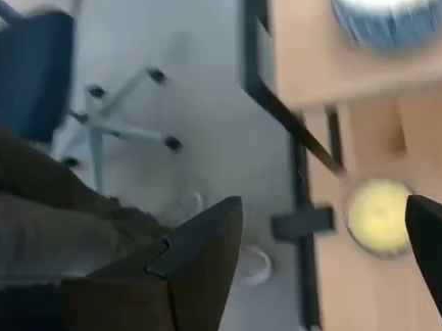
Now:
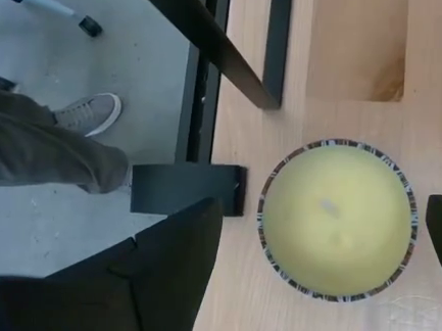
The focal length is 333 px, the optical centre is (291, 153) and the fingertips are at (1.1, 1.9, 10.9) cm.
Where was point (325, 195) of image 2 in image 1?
[376, 207]
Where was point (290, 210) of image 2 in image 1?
[360, 218]
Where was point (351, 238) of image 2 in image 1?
[392, 224]
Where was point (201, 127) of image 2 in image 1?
[303, 191]
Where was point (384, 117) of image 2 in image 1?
[399, 166]
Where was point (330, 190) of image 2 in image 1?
[377, 204]
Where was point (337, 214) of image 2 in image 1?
[384, 213]
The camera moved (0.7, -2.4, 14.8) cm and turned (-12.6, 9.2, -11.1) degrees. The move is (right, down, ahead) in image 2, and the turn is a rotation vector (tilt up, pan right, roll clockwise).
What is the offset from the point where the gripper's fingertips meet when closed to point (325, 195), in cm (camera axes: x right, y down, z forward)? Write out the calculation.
In image 1: (376, 207)
Lens distortion: small
Corrected for the turn = (376, 207) rotated by (12.6, -9.2, 11.1) degrees = (316, 143)
Shift in y = 143 - 195 = -52 px
Pixels from centre = 143 - 153 = -10 px
Depth = (focal length * move down - pixels from centre * move ahead) / shift = (333 * (-2.4) - (-10) * 14.8) / (-52) = (-799.2 - (-148)) / (-52) = -651.2 / (-52) = 12.5 cm
Right of the camera = (x - centre x) * depth / focal length = (325 - 291) * 12.5 / 333 = 1.3 cm
Down from the camera = (y - centre y) * depth / focal length = (195 - 153) * 12.5 / 333 = 1.6 cm
Offset = (right, down, depth) - fingertips = (1.3, 1.6, 12.5) - (1.1, 1.9, 10.9) = (0.2, -0.3, 1.6) cm
Would the fingertips close on that exact spot? no
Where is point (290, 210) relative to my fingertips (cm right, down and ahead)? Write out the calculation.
In image 1: (360, 218)
Lens distortion: small
Corrected for the turn = (360, 218) rotated by (12.6, -9.2, 11.1) degrees = (299, 150)
Shift in y = 150 - 210 = -60 px
Pixels from centre = 150 - 153 = -3 px
Depth = (focal length * move down - pixels from centre * move ahead) / shift = (333 * (-2.4) - (-3) * 14.8) / (-60) = (-799.2 - (-44.4)) / (-60) = -754.8 / (-60) = 12.6 cm
Right of the camera = (x - centre x) * depth / focal length = (290 - 291) * 12.6 / 333 = 0.0 cm
Down from the camera = (y - centre y) * depth / focal length = (210 - 153) * 12.6 / 333 = 2.2 cm
Offset = (right, down, depth) - fingertips = (0.0, 2.2, 12.6) - (1.1, 1.9, 10.9) = (-1.1, 0.3, 1.7) cm
Would the fingertips close on that exact spot? maybe
